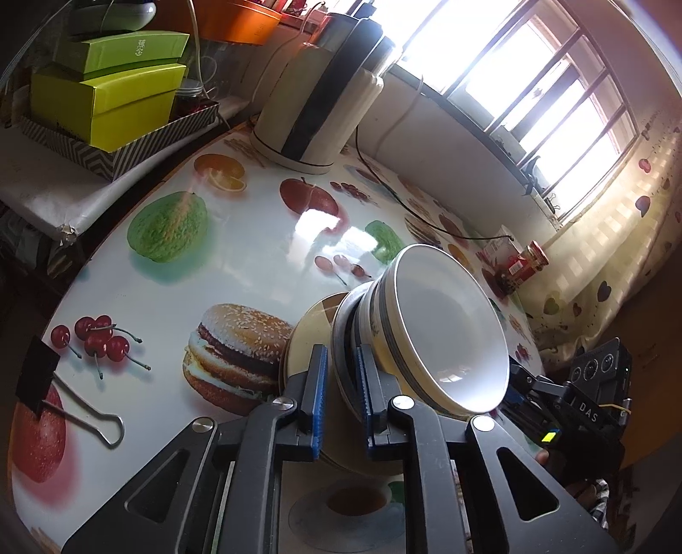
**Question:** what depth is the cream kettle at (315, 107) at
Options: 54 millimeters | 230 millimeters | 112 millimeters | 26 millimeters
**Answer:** 230 millimeters

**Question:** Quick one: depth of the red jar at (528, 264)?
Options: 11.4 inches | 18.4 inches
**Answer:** 18.4 inches

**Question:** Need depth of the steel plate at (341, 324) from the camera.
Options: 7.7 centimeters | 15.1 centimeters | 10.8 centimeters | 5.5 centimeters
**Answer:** 15.1 centimeters

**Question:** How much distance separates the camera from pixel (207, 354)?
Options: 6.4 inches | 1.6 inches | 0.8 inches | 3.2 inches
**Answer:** 6.4 inches

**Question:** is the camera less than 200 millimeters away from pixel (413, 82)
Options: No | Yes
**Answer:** No

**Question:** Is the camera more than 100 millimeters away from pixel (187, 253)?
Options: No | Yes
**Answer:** Yes

